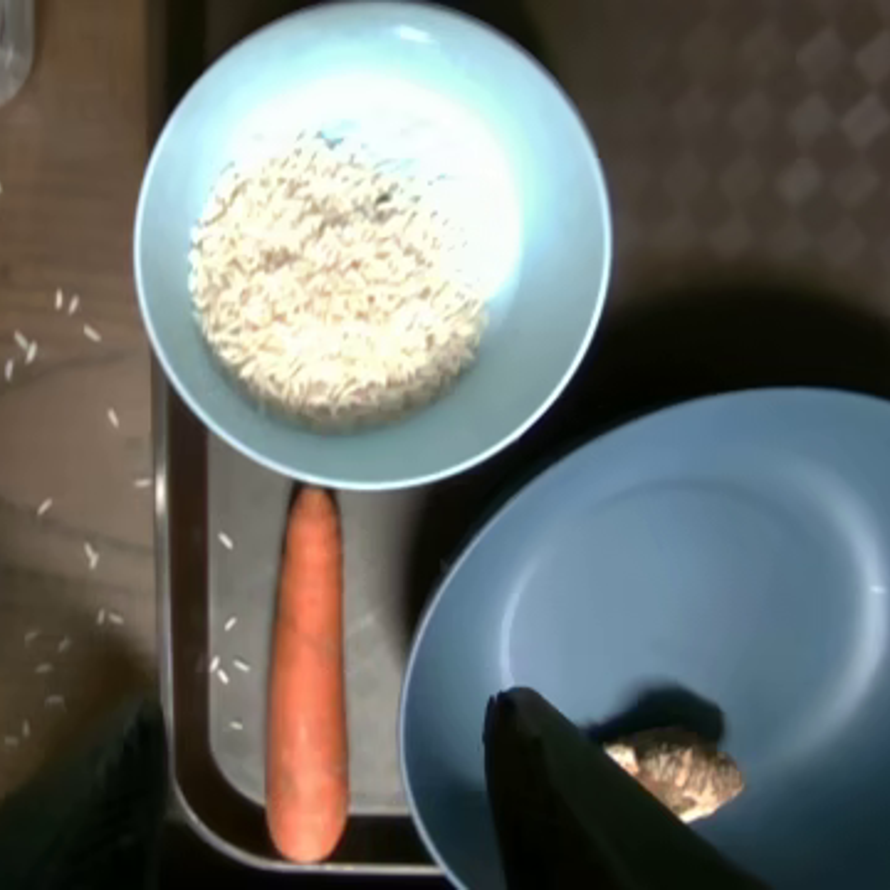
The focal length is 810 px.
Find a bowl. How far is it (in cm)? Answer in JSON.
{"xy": [396, 75], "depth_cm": 21.3}
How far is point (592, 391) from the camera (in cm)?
25.8
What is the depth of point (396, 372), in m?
0.239
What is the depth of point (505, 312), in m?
0.241
